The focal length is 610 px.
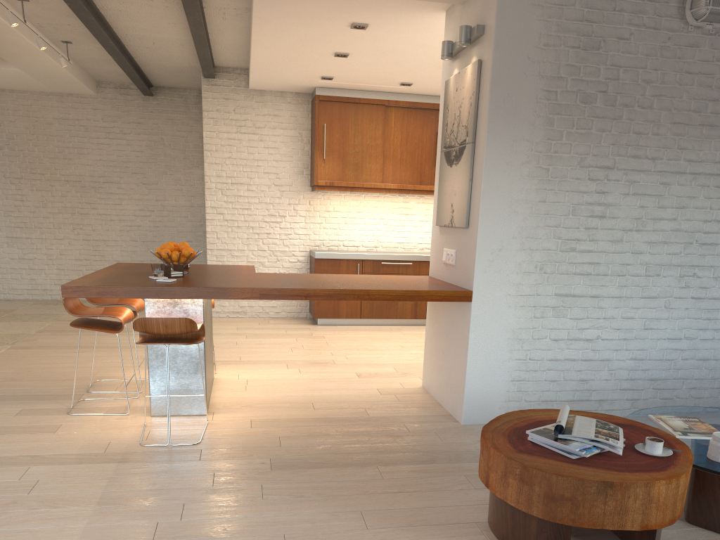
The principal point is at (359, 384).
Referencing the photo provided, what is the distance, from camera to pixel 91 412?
13.8ft

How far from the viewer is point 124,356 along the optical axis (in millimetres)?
5837

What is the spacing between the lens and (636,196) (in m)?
4.01

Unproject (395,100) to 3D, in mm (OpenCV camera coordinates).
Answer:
(429, -3431, 7404)

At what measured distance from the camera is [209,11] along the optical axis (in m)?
5.36

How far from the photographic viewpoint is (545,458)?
8.07 ft

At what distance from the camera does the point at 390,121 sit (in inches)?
295

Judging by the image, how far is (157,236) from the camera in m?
9.18

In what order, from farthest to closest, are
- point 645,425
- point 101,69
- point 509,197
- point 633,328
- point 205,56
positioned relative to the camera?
point 101,69 → point 205,56 → point 633,328 → point 509,197 → point 645,425

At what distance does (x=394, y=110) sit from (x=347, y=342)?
3.00 m

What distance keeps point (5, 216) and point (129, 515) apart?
775cm

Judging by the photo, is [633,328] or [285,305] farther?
[285,305]

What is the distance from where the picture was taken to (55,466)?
10.9 feet

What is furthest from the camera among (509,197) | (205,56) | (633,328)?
(205,56)

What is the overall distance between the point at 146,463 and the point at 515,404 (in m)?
2.44

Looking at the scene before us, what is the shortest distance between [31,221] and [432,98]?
19.3 ft

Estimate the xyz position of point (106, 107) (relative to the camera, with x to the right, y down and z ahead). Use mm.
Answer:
(-3559, -3890, 8607)

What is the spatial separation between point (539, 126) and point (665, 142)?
0.88 m

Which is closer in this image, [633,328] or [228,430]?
[228,430]

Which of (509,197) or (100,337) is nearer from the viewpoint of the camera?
(509,197)

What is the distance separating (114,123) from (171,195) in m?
1.19

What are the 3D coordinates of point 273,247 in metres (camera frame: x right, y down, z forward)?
(-1.13, -1.79, 8.01)

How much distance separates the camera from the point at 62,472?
128 inches
